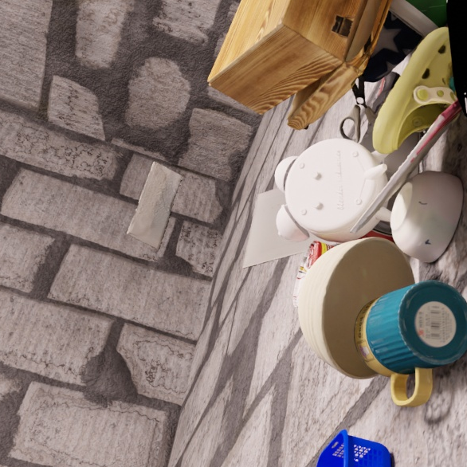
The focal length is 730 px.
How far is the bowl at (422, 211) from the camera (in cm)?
83.8
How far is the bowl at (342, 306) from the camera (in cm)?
79.8
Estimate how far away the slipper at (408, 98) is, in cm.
88.7
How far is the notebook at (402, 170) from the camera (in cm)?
78.3
